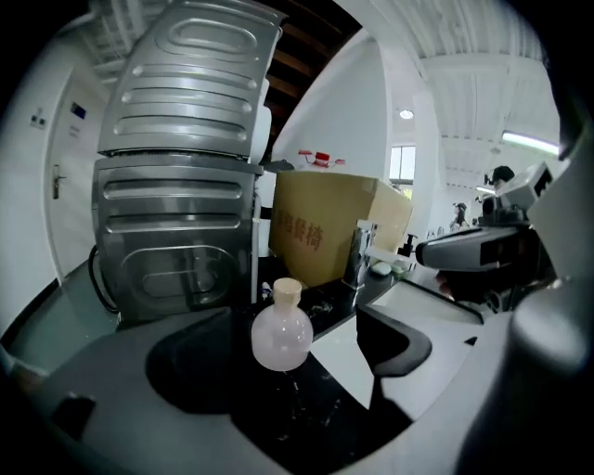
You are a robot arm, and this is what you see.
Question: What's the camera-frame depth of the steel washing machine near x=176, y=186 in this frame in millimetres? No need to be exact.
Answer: 292 mm.

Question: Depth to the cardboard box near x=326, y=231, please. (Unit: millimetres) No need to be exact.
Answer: 461 mm.

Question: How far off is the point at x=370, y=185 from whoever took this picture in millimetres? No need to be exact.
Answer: 341 mm.

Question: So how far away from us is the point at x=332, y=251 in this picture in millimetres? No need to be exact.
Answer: 445 mm.

